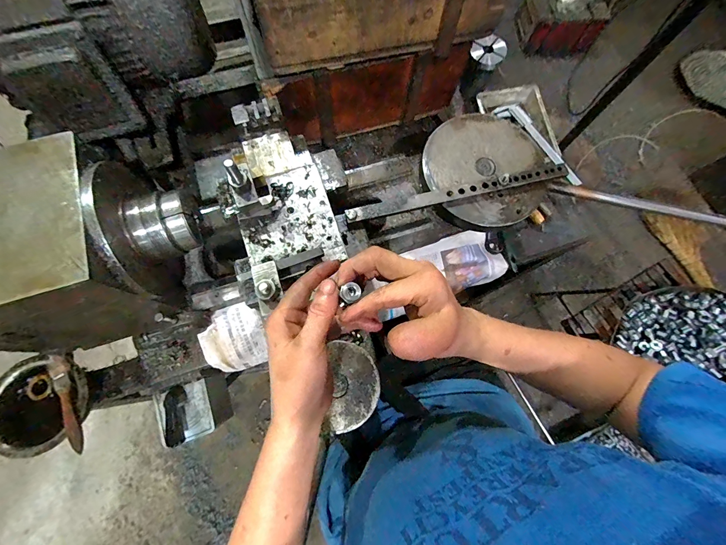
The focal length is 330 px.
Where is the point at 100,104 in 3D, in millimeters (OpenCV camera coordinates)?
(-360, -231, 448)

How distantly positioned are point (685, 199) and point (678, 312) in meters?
1.401

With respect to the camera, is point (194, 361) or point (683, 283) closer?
point (194, 361)

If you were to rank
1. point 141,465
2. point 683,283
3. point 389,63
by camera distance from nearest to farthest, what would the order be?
1. point 389,63
2. point 683,283
3. point 141,465

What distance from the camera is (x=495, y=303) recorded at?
4.386 feet

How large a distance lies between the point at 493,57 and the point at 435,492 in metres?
0.703

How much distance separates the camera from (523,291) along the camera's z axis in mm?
1306

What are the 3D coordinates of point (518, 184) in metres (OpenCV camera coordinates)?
(0.224, -0.126, 0.470)

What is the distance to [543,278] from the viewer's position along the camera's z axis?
53.57 inches

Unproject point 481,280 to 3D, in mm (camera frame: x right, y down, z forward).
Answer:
(219, 15, 601)

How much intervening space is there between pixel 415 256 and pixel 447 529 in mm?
397

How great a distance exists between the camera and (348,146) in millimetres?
652

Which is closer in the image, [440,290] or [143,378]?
[440,290]

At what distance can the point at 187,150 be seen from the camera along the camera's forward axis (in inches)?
25.84

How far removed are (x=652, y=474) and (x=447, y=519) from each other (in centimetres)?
14.3

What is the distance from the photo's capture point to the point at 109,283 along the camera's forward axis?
29.6cm

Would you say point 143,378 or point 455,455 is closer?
point 455,455

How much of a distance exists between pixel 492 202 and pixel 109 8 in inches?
22.44

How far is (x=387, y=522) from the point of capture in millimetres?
279

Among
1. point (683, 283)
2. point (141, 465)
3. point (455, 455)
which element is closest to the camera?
point (455, 455)

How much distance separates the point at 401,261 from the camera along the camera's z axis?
0.268 metres

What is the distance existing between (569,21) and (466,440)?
6.873ft

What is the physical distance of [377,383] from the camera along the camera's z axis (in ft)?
1.231
